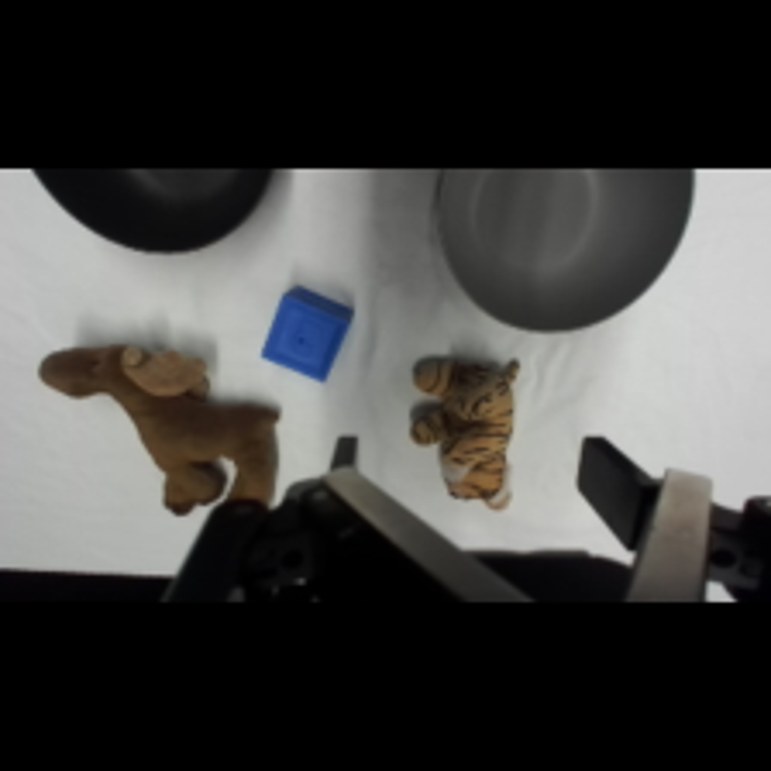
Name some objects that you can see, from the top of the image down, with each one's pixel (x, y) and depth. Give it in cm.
- black bowl: [132, 208], 32.4 cm
- gray bowl: [538, 249], 36.0 cm
- blue block: [308, 332], 33.2 cm
- brown plush toy: [163, 397], 35.0 cm
- tiger plush toy: [473, 421], 36.4 cm

